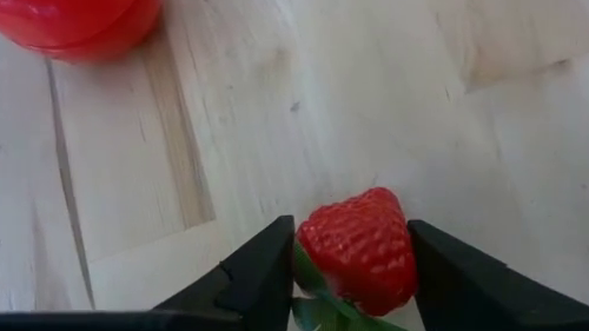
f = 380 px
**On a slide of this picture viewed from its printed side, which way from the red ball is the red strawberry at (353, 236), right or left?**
Right.

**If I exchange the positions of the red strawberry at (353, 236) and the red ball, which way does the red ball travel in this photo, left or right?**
Right.

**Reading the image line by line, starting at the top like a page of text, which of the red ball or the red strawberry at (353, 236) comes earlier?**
The red ball.

